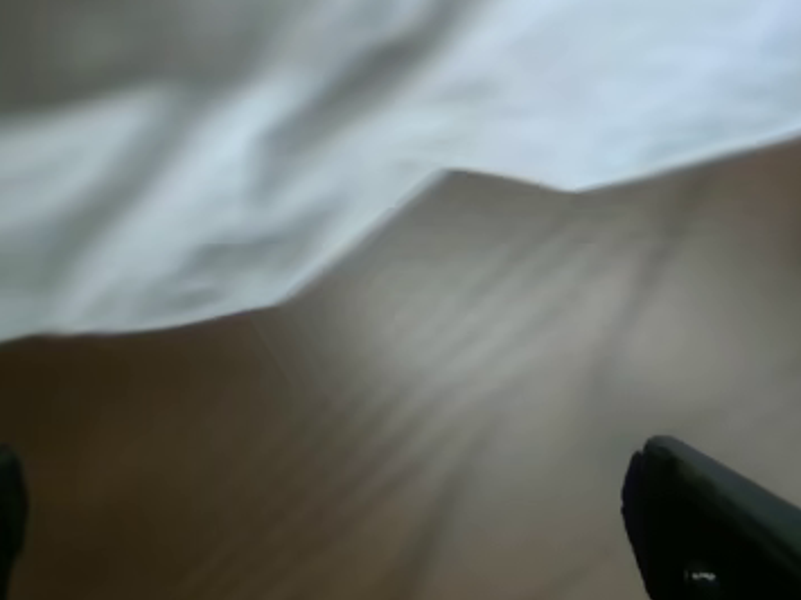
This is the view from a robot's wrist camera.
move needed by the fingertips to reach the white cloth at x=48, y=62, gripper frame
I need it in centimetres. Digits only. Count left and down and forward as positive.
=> (6.9, -2.7, 11.0)
